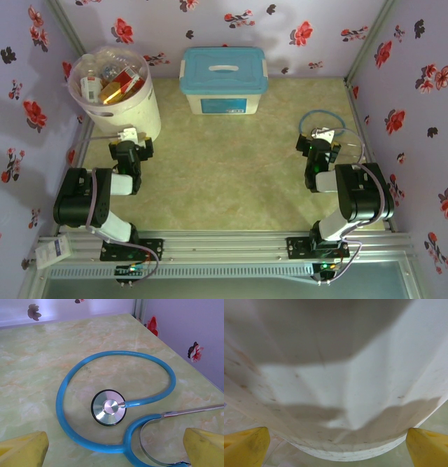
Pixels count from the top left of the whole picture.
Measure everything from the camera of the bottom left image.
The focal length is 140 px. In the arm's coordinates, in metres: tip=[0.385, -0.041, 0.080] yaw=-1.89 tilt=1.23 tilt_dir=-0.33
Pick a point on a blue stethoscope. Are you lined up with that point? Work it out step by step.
Blue stethoscope: at (115, 404)
Spot straight below the gripper: (114, 465)
Offset right in the image ≈ 0.001 m
Offset up in the image ≈ 0.060 m
Image right, in the arm's axes = (cos(yaw), sin(yaw)) = (cos(-1.89), sin(-1.89)) = (-0.314, -0.949)
Image up, in the arm's axes = (-sin(yaw), cos(yaw)) = (0.949, -0.314)
Move = offset right × image right + offset up × image up = 0.001 × (-0.314, -0.949) + 0.060 × (0.949, -0.314) = (0.057, -0.020) m
Target = tip + move = (0.385, -0.041) + (0.057, -0.020) = (0.442, -0.061) m
Distance to move = √(0.057² + (-0.020)²) = 0.060 m
Lined up (within 0.02 m)? 0.060 ≥ 0.02, so no
